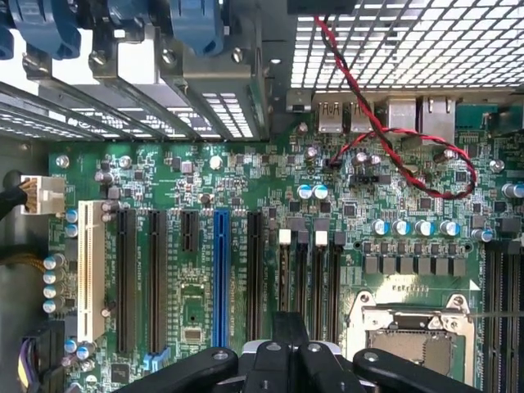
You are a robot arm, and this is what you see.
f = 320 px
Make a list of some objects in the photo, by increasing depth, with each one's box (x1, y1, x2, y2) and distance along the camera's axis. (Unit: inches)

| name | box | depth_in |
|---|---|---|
| red black twisted cable | [314, 16, 477, 200] | 3.4 |
| green motherboard | [49, 105, 524, 393] | 8.1 |

